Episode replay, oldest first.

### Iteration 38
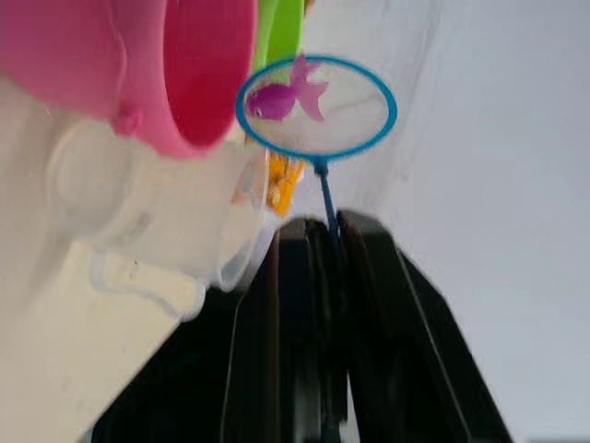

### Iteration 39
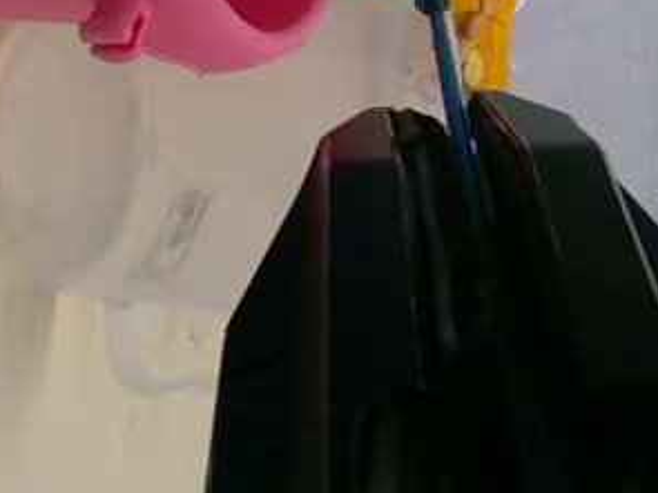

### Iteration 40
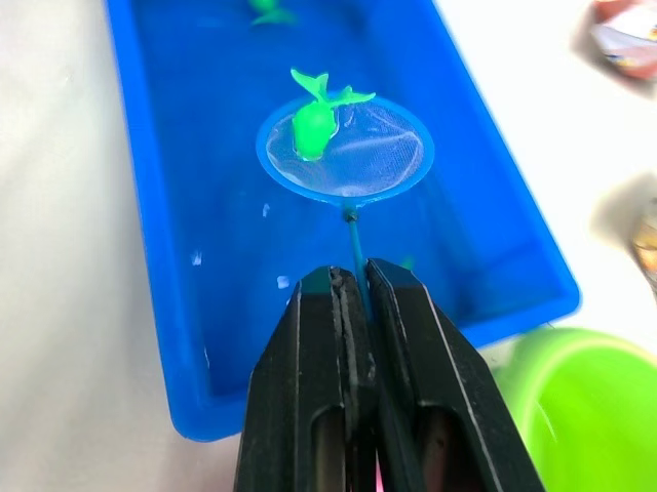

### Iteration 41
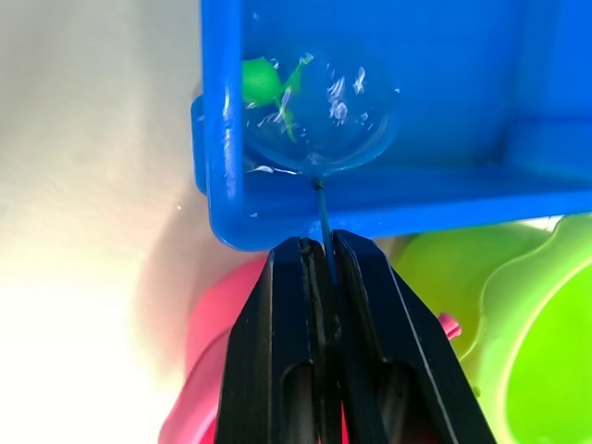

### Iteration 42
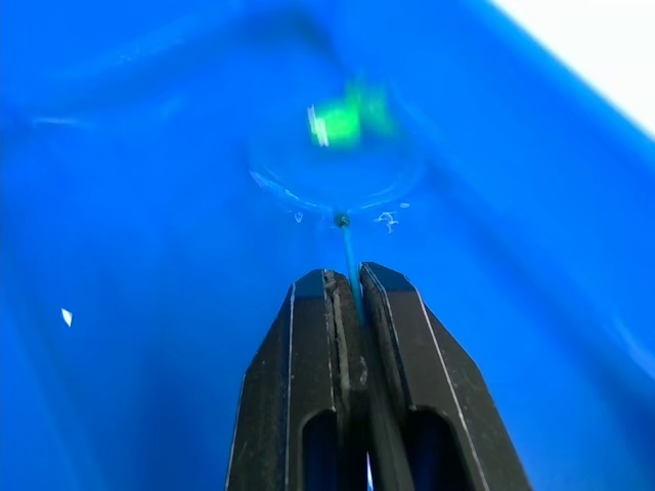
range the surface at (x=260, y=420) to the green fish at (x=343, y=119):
5.0 inches.
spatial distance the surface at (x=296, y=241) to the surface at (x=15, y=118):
4.4 inches.
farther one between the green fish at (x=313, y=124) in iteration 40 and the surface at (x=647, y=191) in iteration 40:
The surface at (x=647, y=191) in iteration 40.
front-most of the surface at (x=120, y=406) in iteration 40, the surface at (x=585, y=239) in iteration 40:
The surface at (x=120, y=406) in iteration 40.
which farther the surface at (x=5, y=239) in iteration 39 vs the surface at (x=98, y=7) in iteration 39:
The surface at (x=5, y=239) in iteration 39.
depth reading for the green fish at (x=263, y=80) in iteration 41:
6.3 inches.
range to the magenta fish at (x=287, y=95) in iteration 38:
6.9 inches.
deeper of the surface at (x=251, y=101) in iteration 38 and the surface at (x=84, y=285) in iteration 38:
The surface at (x=84, y=285) in iteration 38.
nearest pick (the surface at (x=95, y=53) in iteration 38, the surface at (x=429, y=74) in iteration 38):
The surface at (x=95, y=53) in iteration 38.
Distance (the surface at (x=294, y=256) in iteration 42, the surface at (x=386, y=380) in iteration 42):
3.0 inches.
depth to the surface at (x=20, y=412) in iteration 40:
7.0 inches.
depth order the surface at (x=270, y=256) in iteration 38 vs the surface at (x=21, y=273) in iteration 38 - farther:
The surface at (x=21, y=273) in iteration 38.
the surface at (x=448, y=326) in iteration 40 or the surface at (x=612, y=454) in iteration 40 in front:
The surface at (x=448, y=326) in iteration 40.
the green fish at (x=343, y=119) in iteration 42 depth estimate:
6.3 inches.
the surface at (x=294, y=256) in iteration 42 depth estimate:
5.3 inches.
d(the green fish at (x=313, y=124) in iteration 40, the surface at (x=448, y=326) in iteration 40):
5.0 inches.
